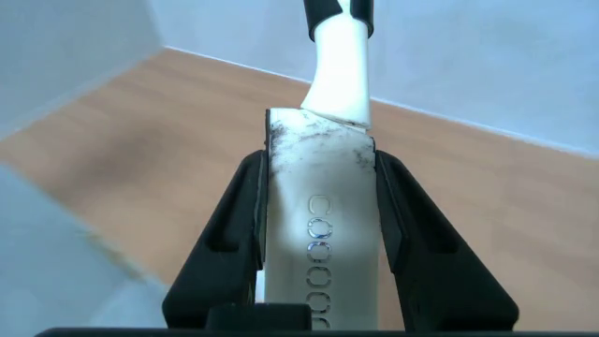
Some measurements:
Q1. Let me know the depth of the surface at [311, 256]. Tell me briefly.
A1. Relative to the camera, the surface at [311, 256] sits at a depth of 116 millimeters.

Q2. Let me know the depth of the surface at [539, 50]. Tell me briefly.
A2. Relative to the camera, the surface at [539, 50] sits at a depth of 524 millimeters.

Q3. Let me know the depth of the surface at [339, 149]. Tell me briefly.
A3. Relative to the camera, the surface at [339, 149] sits at a depth of 127 millimeters.

